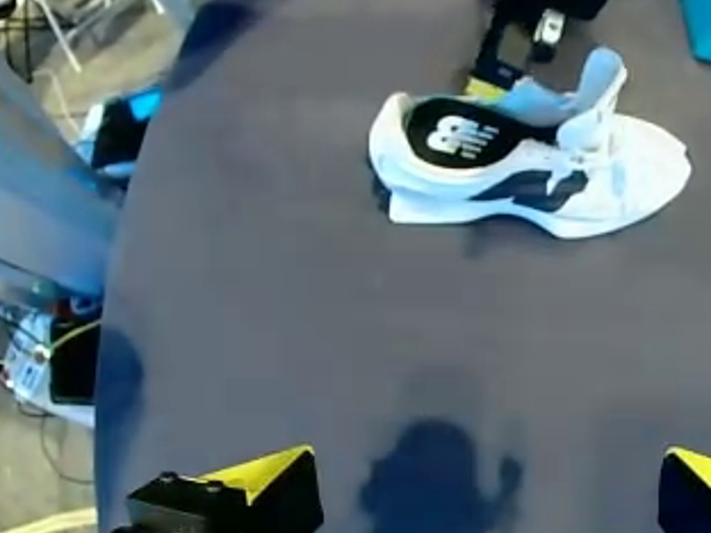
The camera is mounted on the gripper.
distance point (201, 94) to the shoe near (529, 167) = 39 cm
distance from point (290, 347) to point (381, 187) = 17 cm
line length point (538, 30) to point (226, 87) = 41 cm
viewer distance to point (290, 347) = 43 cm
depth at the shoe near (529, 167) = 34 cm
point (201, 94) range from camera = 53 cm
